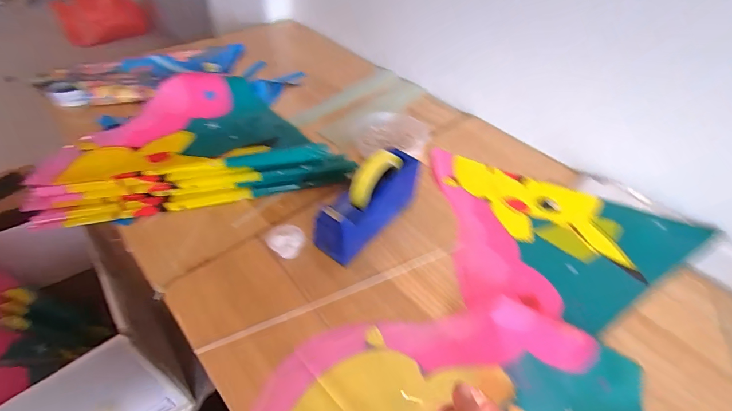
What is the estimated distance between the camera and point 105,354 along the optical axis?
1.773ft

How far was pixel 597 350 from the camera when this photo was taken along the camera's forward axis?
1.504 feet

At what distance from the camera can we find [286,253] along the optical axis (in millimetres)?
529

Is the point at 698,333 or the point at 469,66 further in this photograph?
the point at 469,66

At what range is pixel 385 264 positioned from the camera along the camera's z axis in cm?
55.5

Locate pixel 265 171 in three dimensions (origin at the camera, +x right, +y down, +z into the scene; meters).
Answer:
(-0.183, -0.062, 0.629)

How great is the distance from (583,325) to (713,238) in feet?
1.135

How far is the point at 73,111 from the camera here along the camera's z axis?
6.374 feet

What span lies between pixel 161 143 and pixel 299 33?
2.156ft

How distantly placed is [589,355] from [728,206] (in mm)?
441

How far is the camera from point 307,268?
1.795ft

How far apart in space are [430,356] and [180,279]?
1.224 feet

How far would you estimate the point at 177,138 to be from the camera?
73.1 centimetres

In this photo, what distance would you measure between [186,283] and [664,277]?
759mm

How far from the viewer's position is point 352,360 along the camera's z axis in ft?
1.444

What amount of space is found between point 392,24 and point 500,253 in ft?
4.463

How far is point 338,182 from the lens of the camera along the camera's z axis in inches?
25.44

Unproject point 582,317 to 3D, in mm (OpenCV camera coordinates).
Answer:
(318, 164, 506)

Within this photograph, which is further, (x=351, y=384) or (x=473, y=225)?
(x=473, y=225)

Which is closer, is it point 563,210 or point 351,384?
point 351,384

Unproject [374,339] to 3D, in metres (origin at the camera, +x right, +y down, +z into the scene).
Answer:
(0.011, 0.178, 0.456)

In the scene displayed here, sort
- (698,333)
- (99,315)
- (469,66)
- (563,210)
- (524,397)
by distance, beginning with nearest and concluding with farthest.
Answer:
(524,397)
(698,333)
(563,210)
(99,315)
(469,66)

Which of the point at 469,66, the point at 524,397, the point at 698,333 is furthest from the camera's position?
the point at 469,66
